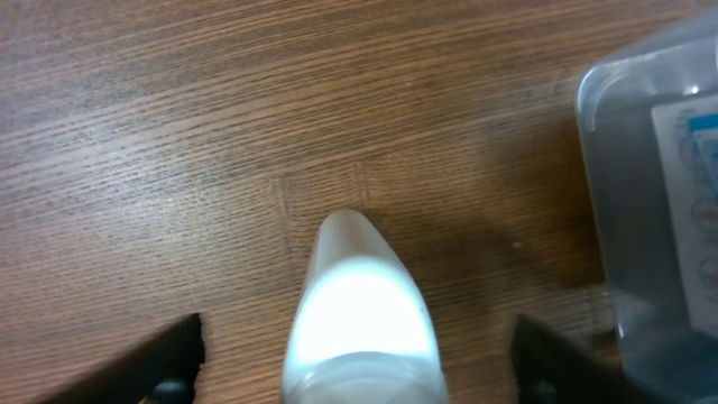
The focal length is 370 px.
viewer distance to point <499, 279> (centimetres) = 16.7
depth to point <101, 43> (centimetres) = 14.6
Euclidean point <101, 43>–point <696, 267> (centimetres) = 26.6
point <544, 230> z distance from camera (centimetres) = 16.6
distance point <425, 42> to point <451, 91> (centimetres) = 2.4
